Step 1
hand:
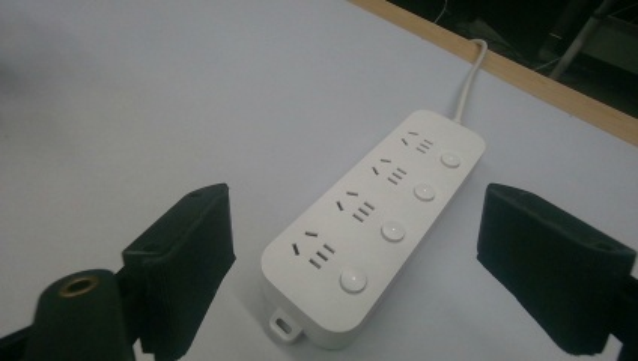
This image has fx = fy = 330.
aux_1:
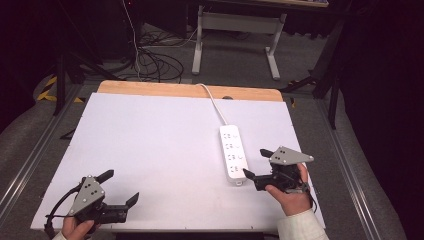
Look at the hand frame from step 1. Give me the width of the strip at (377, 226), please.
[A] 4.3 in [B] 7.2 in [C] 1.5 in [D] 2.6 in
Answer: D
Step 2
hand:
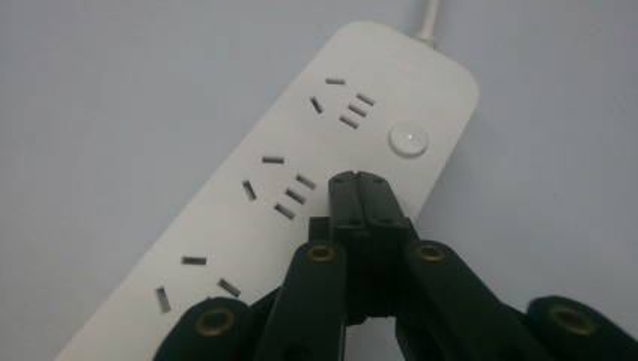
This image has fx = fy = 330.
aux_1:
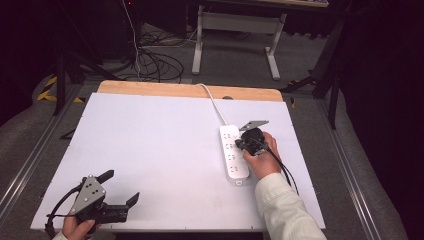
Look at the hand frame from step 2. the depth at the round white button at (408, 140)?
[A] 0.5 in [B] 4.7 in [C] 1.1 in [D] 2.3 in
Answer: B
